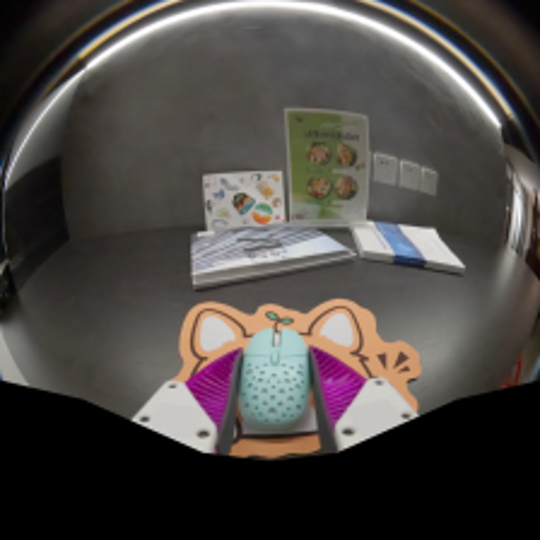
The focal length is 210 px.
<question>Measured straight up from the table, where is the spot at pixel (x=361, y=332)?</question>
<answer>0.0 cm</answer>
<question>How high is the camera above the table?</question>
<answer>17.9 cm</answer>
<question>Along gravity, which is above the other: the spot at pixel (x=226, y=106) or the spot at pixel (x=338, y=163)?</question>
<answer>The spot at pixel (x=226, y=106)</answer>
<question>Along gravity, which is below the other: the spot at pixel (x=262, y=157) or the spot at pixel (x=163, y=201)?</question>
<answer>The spot at pixel (x=163, y=201)</answer>
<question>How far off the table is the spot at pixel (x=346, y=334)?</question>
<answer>0.0 cm</answer>
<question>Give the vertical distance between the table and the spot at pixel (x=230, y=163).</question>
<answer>17.6 cm</answer>
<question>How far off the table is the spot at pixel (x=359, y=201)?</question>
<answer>9.0 cm</answer>
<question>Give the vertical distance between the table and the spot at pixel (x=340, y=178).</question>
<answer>14.6 cm</answer>
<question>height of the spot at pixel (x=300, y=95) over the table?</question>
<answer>38.4 cm</answer>
